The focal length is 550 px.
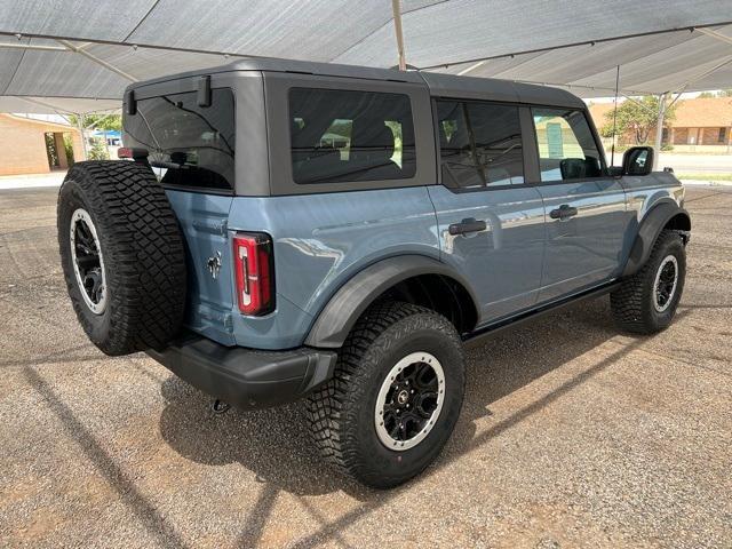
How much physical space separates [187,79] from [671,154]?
4588 cm

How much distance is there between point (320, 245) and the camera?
7.22 ft

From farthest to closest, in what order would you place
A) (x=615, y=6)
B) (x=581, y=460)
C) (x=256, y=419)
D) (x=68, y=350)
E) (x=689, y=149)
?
(x=689, y=149)
(x=615, y=6)
(x=68, y=350)
(x=256, y=419)
(x=581, y=460)

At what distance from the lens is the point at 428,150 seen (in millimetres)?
2680

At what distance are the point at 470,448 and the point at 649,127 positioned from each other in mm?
53693

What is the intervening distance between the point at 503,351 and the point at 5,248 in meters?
8.24

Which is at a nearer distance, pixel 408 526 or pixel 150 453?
pixel 408 526

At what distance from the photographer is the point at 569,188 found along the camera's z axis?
342 cm

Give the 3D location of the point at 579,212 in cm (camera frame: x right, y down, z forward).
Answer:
(134, -39, 344)

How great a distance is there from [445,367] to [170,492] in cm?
142

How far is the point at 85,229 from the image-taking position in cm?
254

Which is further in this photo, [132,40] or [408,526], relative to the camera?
[132,40]

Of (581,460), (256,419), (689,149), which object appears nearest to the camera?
(581,460)

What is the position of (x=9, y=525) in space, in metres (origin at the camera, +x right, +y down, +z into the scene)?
(-1.52, 1.07, 2.34)

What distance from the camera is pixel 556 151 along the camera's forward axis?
135 inches

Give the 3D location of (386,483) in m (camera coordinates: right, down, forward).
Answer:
(0.09, 0.95, 2.48)

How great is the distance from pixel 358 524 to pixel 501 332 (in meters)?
1.40

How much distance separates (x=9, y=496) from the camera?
8.29 ft

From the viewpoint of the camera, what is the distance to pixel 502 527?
2.27m

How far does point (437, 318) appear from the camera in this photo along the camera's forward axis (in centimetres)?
260

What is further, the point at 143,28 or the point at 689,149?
the point at 689,149

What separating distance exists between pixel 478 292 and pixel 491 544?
124 cm

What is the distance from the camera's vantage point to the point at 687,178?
19.6m
